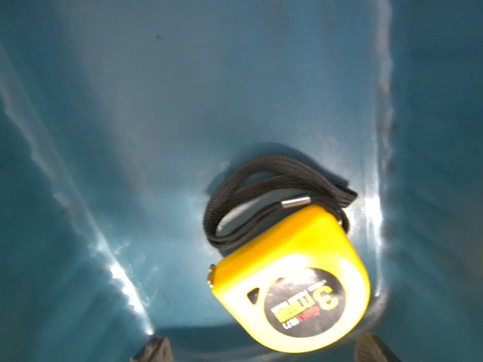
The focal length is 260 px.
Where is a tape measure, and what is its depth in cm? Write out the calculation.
Pixel: (291, 281)
Endpoints: (270, 156), (299, 352)
Span in the image = sqrt((299 - 270)^2 + (352 - 156)^2) = 198 px
Real span: about 8.0 cm
Depth = focal length * real span / span in the image = 260 * 8.0 / 198 = 10.5 cm
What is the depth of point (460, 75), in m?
0.081
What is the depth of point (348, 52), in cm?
9.6
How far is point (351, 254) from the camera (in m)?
0.103
